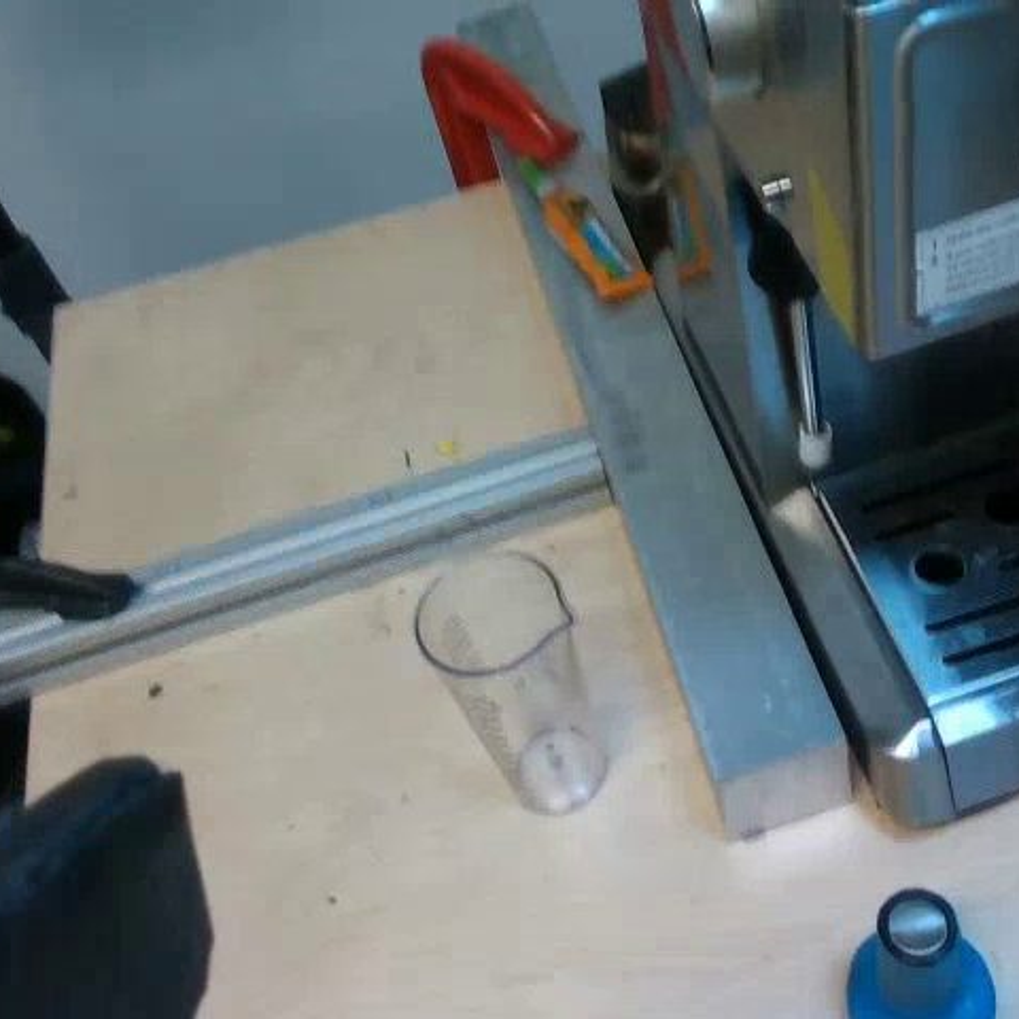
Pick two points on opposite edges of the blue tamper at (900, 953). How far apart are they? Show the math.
Actual span ~ 4.2 cm
Edge pixels: (856, 953), (979, 953)
Span in the image = 979 - 856 = 123 px
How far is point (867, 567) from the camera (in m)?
0.502
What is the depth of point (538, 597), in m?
0.463
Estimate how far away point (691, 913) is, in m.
0.487
